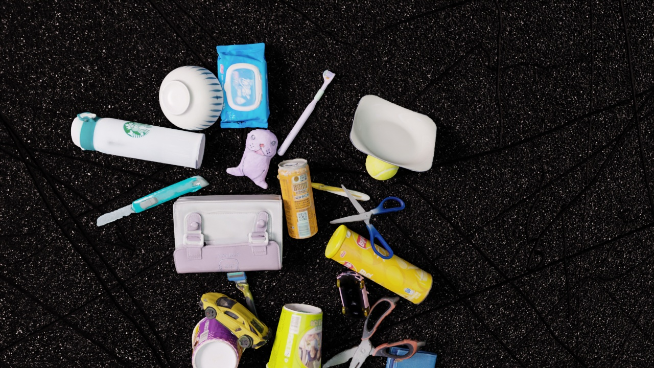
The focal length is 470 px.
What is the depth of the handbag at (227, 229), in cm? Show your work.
Edges: (173, 232), (282, 232)
Actual size parallel to the image plane: about 20.5 cm
Size in the image = 282 - 173 = 109 px
Depth = focal length * actual size / size in the image = 470 * 20.5 / 109 = 88.4 cm
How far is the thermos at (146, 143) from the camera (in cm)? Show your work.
Edges: (70, 128), (203, 152)
Actual size parallel to the image plane: about 24.6 cm
Size in the image = sqrt((203 - 70)^2 + (152 - 128)^2) = 135 px
Depth = focal length * actual size / size in the image = 470 * 24.6 / 135 = 85.6 cm
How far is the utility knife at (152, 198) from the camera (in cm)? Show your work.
Edges: (97, 222), (206, 179)
Actual size parallel to the image plane: about 22.3 cm
Size in the image = sqrt((206 - 97)^2 + (222 - 179)^2) = 117 px
Depth = focal length * actual size / size in the image = 470 * 22.3 / 117 = 89.6 cm
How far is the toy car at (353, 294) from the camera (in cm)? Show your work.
Edges: (348, 270), (358, 318)
Actual size parallel to the image plane: about 10.0 cm
Size in the image = sqrt((358 - 348)^2 + (318 - 270)^2) = 49 px
Depth = focal length * actual size / size in the image = 470 * 10.0 / 49 = 95.9 cm
